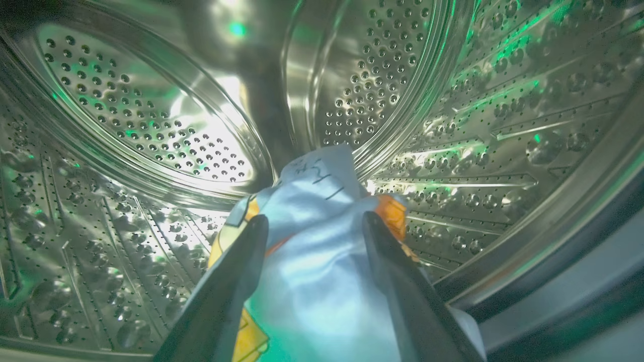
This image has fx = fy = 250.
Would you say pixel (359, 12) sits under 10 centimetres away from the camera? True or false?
False
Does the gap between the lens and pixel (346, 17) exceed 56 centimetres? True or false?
False
